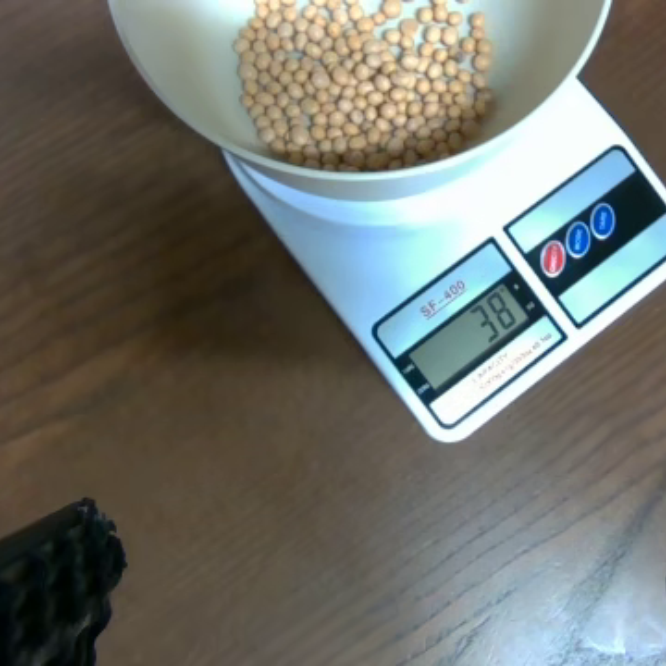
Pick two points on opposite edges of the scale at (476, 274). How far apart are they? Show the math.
Real span ≈ 15.1 cm
Opposite edges: (333, 307), (600, 104)
Span in pixels = √((600 - 333)² + (307 - 104)²) = 335 px
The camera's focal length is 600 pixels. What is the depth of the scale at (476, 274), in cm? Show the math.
Depth = focal length · real span / span in pixels = 600 · 15.1 / 335 = 27.0 cm
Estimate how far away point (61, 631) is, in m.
0.085
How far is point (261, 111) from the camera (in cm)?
24.4
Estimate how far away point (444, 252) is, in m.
0.260
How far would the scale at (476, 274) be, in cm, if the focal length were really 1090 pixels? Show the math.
Depth = focal length · real span / span in pixels = 1090 · 15.1 / 335 = 49.1 cm
